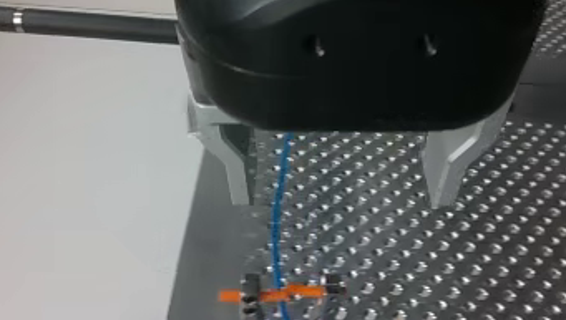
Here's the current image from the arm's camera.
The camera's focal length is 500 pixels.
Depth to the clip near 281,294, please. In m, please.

0.161

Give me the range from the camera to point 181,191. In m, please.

0.412

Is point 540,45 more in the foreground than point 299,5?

no

